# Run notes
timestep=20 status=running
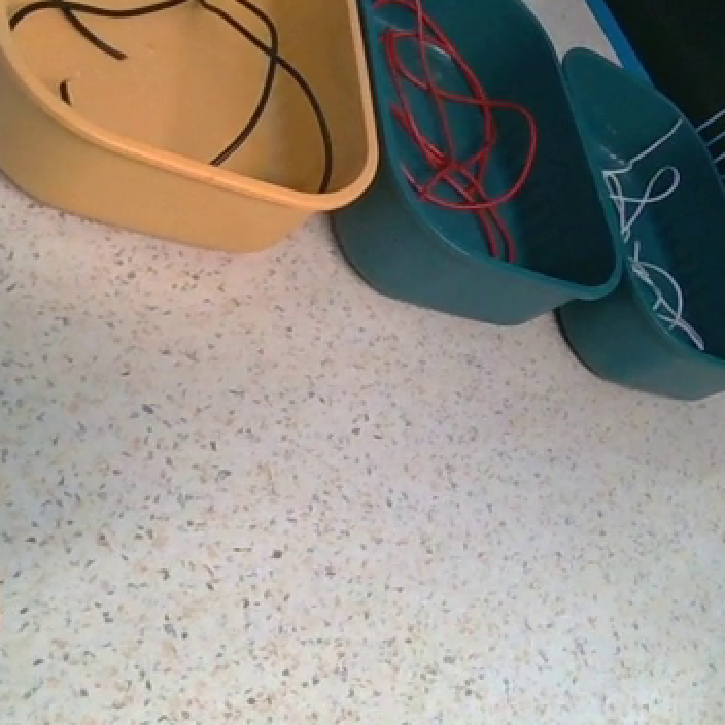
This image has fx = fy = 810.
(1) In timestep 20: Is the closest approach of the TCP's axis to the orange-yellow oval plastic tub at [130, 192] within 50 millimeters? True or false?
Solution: false
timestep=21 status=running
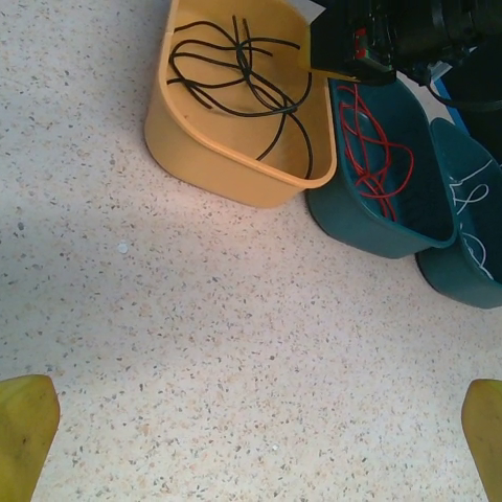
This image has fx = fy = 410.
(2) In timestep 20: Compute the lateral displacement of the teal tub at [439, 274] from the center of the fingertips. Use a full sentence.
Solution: Relative to the jaws, the side-to-side position of the teal tub at [439, 274] is 24 millimeters to the right.
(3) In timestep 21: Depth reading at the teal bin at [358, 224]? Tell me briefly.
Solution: The depth of the teal bin at [358, 224] is 373 millimeters.
